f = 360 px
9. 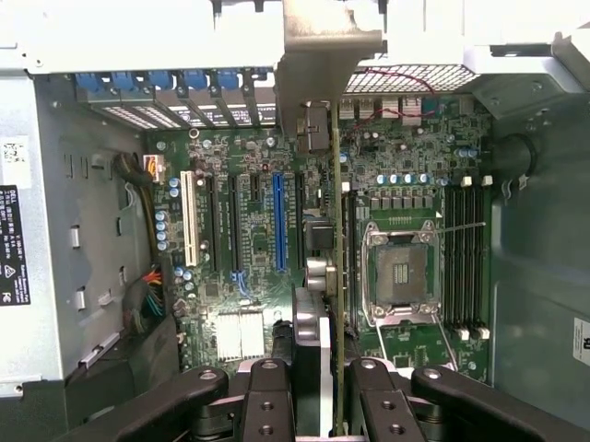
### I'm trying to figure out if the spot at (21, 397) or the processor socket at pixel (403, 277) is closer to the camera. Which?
spot at (21, 397)

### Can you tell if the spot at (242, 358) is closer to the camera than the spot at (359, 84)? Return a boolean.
False

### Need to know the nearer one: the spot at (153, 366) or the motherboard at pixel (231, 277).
spot at (153, 366)

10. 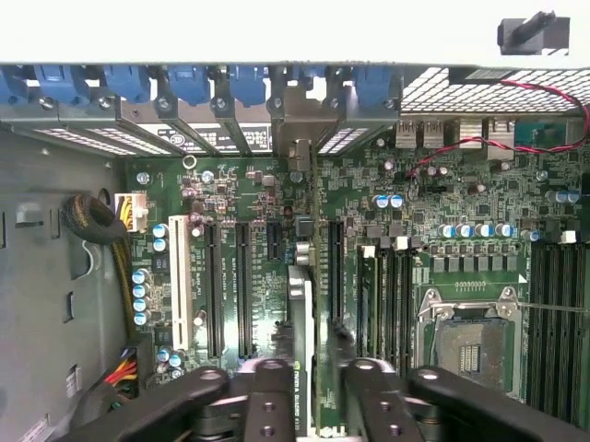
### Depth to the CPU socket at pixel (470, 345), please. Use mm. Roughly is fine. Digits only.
253

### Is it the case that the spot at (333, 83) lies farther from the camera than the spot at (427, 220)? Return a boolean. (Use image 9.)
False

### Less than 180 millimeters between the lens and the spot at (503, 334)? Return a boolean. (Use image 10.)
False

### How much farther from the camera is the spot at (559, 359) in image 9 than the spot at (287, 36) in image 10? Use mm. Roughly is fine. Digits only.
181

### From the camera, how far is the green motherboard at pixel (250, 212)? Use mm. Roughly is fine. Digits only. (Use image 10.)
241

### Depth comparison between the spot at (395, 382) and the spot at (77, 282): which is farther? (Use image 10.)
spot at (77, 282)

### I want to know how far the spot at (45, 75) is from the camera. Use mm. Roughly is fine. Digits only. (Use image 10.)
113

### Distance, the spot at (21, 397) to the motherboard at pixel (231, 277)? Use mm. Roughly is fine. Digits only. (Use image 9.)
177

